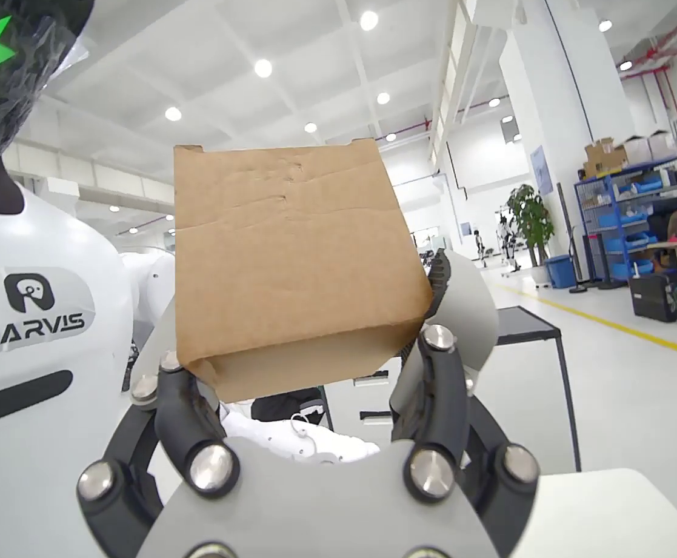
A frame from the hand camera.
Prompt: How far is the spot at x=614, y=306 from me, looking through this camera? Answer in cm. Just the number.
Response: 339.0

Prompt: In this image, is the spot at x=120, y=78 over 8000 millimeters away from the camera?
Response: No.

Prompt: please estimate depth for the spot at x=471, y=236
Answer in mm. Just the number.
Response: 7478

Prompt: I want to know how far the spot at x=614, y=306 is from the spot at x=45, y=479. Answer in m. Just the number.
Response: 4.737

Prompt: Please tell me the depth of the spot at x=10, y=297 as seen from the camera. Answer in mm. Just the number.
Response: 190

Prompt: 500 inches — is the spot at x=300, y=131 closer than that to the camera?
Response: Yes.

